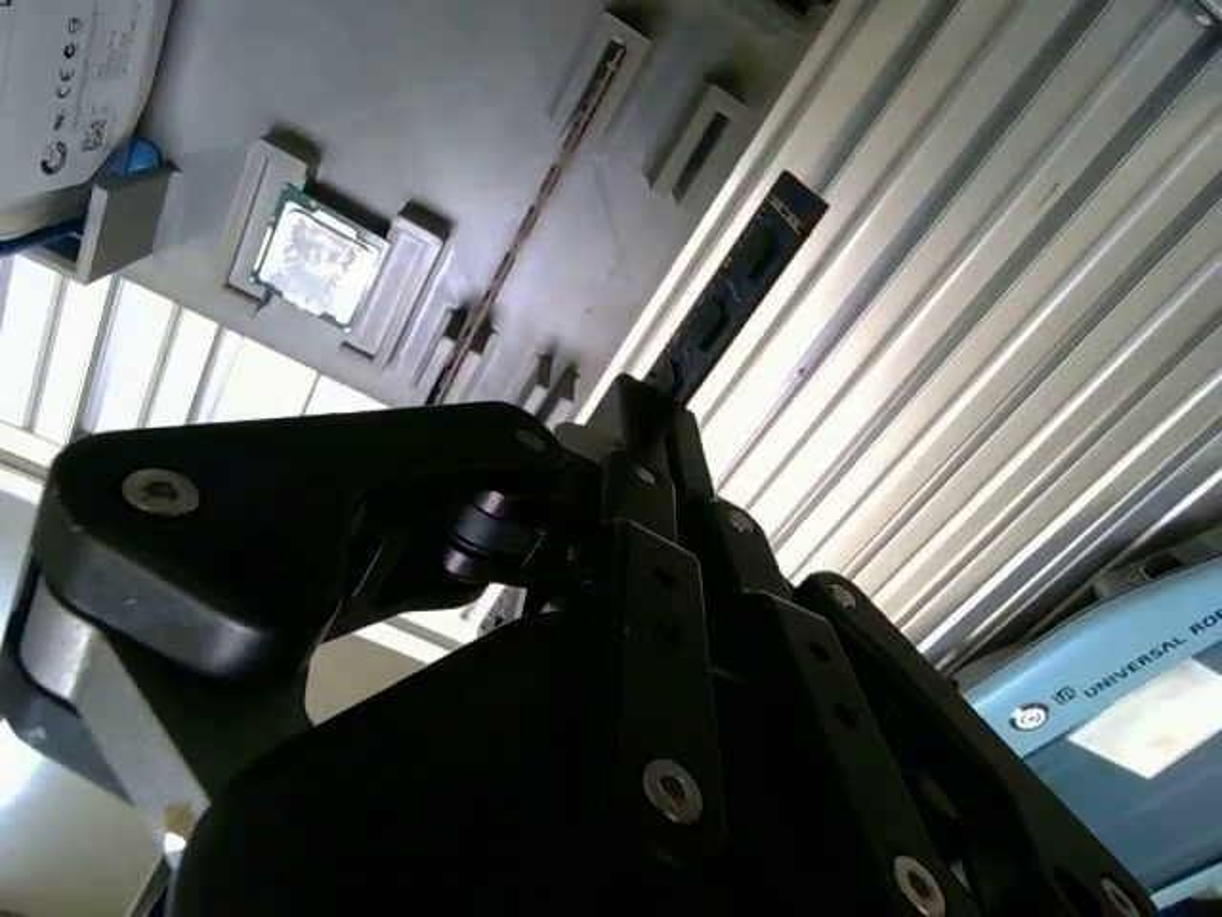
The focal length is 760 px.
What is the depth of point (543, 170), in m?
0.247
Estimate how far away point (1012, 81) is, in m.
0.239
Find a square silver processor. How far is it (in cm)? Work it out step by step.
Position in the image: (319, 258)
Edges: (268, 233), (371, 285)
Apparent span = sqrt((371 - 268)**2 + (285 - 233)**2) = 115 px
True span ~ 3.6 cm
Distance from the camera = focal length * true span / apparent span = 760 * 3.6 / 115 = 23.8 cm
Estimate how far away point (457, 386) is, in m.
0.264
